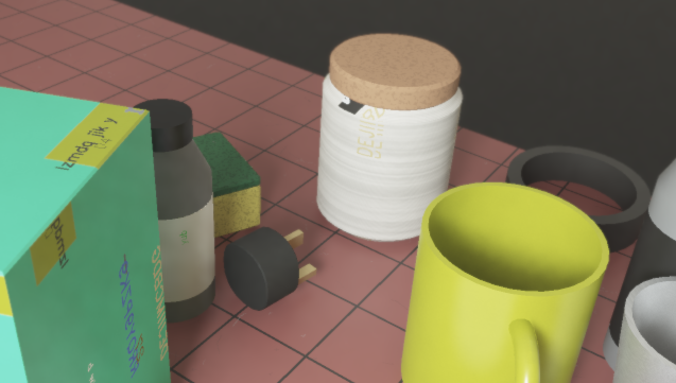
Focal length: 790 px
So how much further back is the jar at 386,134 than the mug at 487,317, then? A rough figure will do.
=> The jar at 386,134 sits 113 mm further back.
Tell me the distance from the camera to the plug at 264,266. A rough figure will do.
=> The plug at 264,266 sits about 418 mm away.
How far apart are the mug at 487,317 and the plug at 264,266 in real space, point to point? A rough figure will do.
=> My estimate is 132 mm.
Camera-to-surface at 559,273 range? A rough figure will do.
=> I'd estimate 398 mm.
